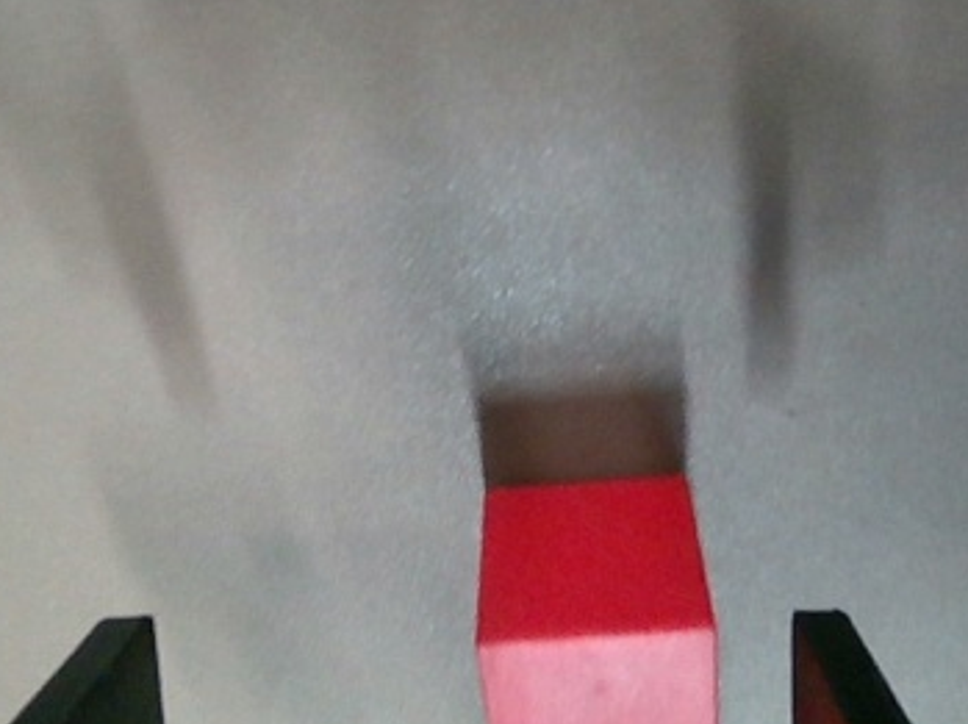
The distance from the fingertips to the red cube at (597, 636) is 2 centimeters.
